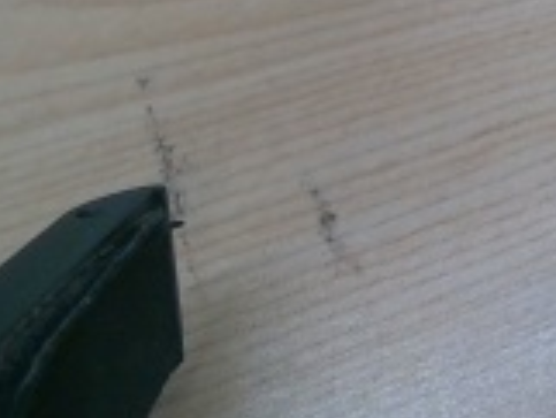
### depth of the surface at <312, 378>
Measure in inches.
~4.2 in.

### The surface at <333, 302> — depth, in inches?
~4.4 in.

### Could you check which is nearer to the camera, the surface at <523, 53> or the surface at <77, 333>?
The surface at <77, 333>.

### For this image, determine the depth of the surface at <84, 63>. Measure in inches.
~5.5 in.

### please estimate depth for the surface at <291, 202>
Measure in inches.
~4.7 in.

### What is the true 3D distance from the surface at <278, 312> to the surface at <84, 63>, in inches?
~2.3 in.

